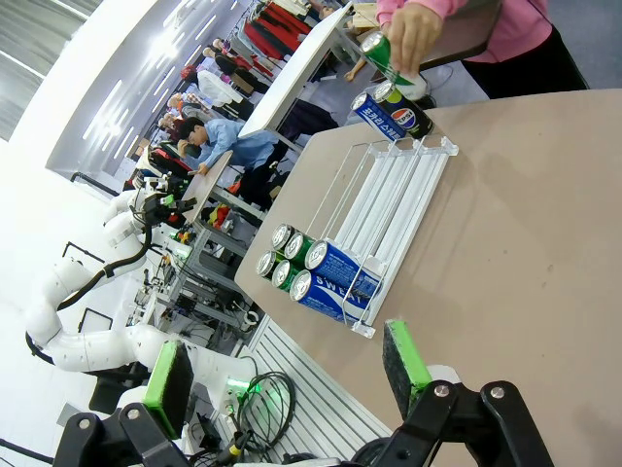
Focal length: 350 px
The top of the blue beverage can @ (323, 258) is 146 mm above the table.
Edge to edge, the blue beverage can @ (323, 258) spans 50 mm.
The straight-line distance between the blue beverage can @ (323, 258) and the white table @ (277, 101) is 1924 mm.
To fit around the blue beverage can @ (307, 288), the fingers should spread 51 mm.
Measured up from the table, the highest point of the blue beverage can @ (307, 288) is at 144 mm.
